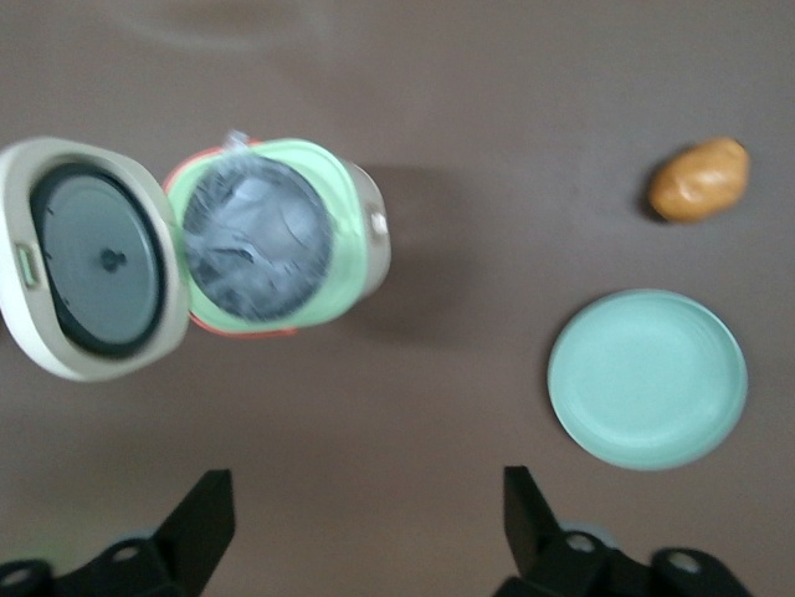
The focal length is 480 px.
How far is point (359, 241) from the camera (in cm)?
41.0
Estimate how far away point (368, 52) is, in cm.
53.9
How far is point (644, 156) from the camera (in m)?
0.502
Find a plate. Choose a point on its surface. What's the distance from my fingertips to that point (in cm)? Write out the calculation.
Where the fingertips would meet: pixel (373, 464), depth ≈ 15.5 cm
Plate: pixel (649, 379), depth ≈ 52.7 cm
Ahead = object depth − fingertip depth = 52.7 − 15.5 = 37.2 cm
Right of the fingertips ≈ 28.2 cm
Down from the fingertips ≈ 3.6 cm
Total distance = √(ahead² + right² + down²) = √(37.2² + 28.2² + 3.6²) = 46.8 cm
